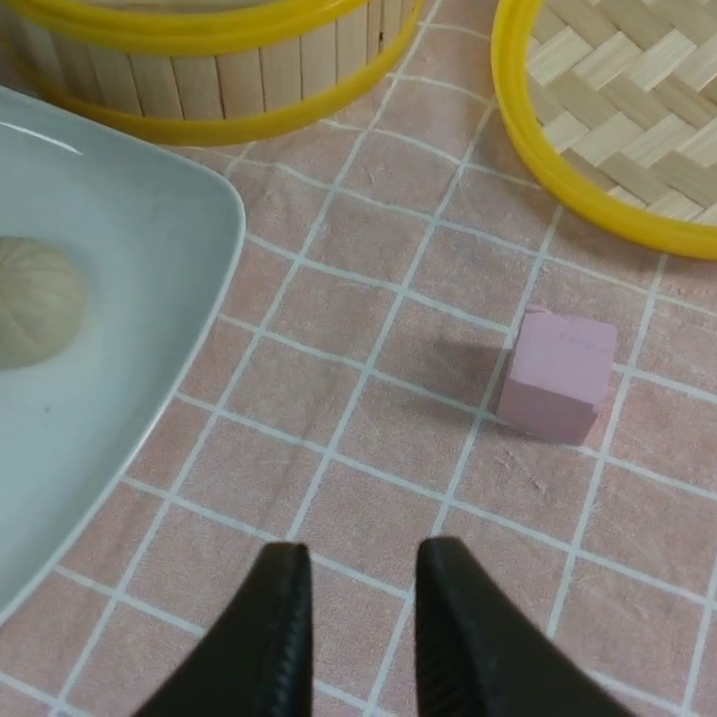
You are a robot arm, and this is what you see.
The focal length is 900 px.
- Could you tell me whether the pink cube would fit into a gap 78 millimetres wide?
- yes
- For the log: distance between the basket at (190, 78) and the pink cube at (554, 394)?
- 205 millimetres
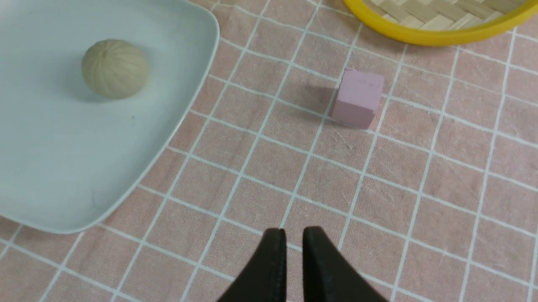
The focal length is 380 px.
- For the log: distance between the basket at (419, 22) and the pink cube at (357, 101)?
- 127 millimetres
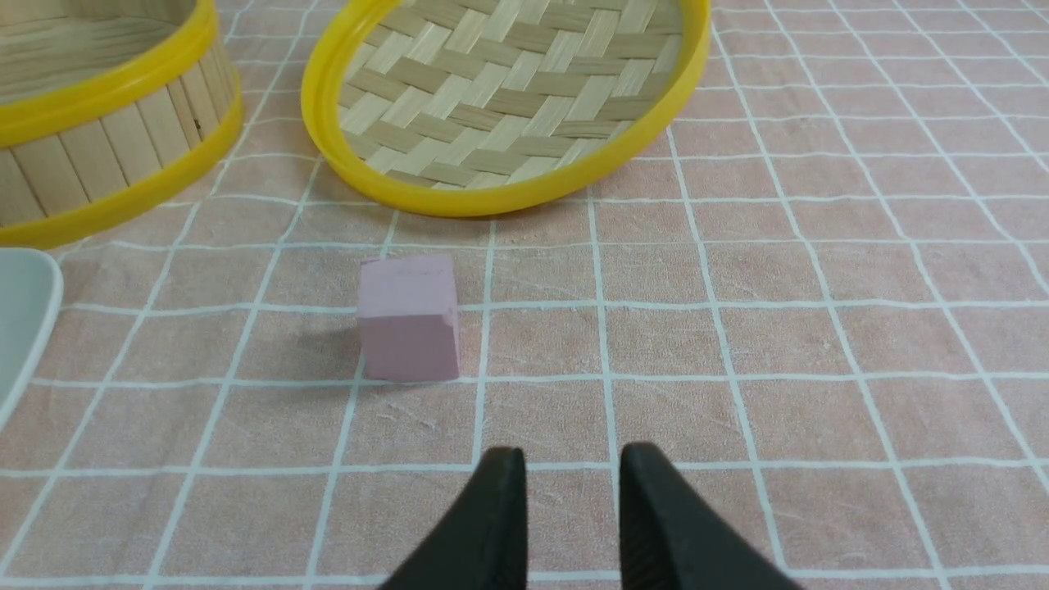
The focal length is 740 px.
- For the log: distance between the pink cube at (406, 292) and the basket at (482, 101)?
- 185 millimetres
